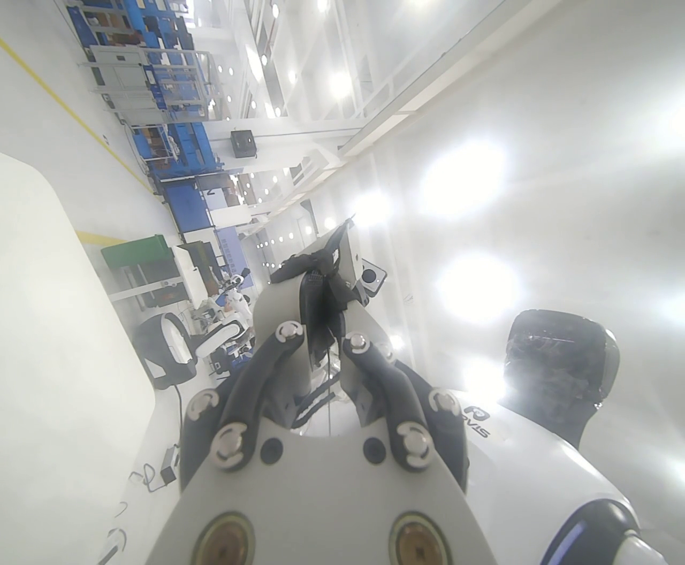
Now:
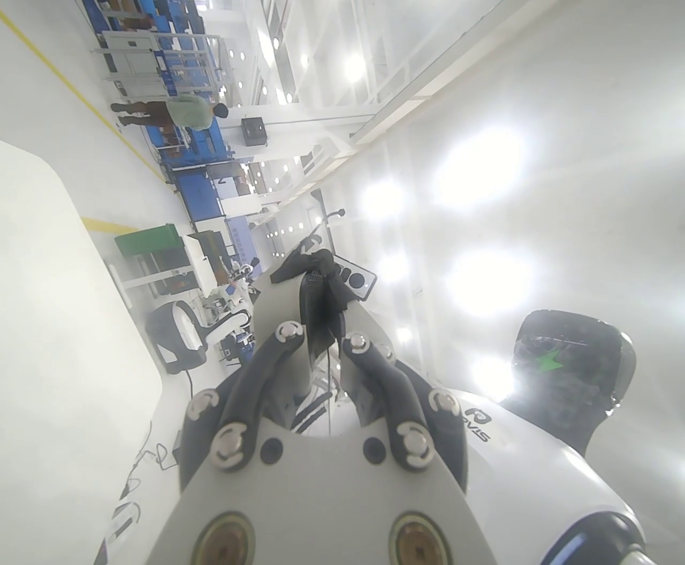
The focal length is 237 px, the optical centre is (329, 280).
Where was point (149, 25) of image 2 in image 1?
[137, 41]
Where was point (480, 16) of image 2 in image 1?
[458, 39]
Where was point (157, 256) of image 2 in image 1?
[144, 267]
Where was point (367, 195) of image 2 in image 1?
[356, 205]
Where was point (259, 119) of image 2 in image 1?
[248, 131]
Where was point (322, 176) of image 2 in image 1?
[311, 187]
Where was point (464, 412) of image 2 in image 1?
[464, 410]
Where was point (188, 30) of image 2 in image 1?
[177, 46]
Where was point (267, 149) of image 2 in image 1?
[256, 160]
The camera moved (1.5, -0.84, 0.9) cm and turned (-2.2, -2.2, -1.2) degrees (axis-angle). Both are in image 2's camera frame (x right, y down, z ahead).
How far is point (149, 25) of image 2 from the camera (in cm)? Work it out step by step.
In image 1: (137, 41)
Lens distortion: small
Corrected for the turn = (137, 41) rotated by (2.2, 2.2, 1.2) degrees = (149, 26)
Disparity in y = 26 - 25 = 1 px, too small to triangulate
Depth by eye ≈ 393.4 cm
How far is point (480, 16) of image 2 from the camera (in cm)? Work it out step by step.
In image 1: (458, 39)
Lens distortion: small
Corrected for the turn = (458, 39) rotated by (2.2, 2.2, 1.2) degrees = (481, 17)
Disparity in x = 481 - 480 = 1 px, too small to triangulate
Depth by eye ≈ 272.0 cm
